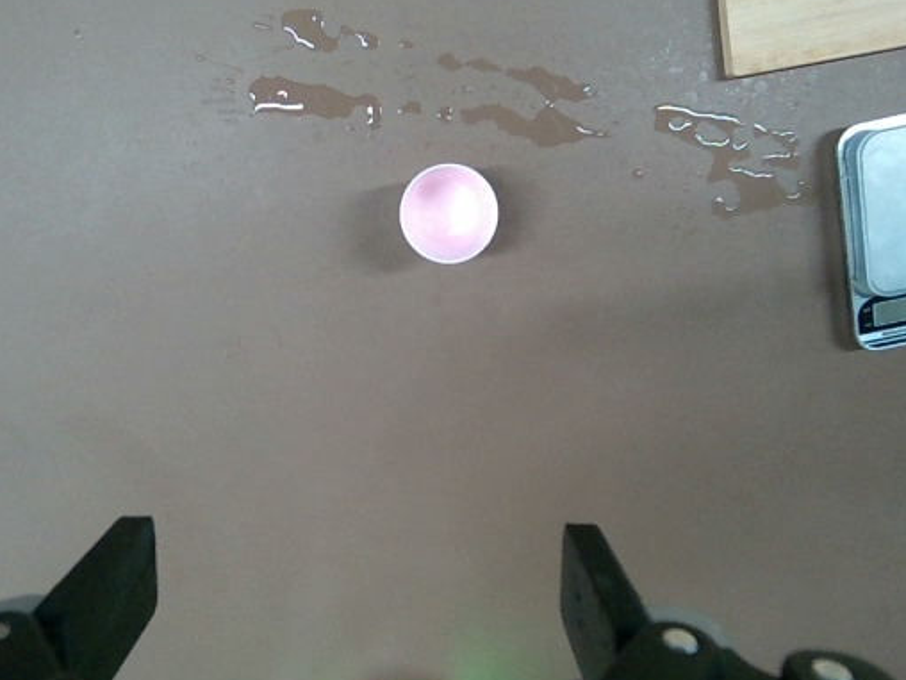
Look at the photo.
(1) Is the pink cup sitting left or right of the fingertips?
Solution: Right.
(2) How much further along its pointing direction must the tool tip go to reach the level of the pink cup, in millimetres?
Solution: About 419 mm along the axis.
(3) How much up or down, in gripper terms, separates the jaws' aim from the pink cup, in millimetres?
Solution: Move 98 mm up.
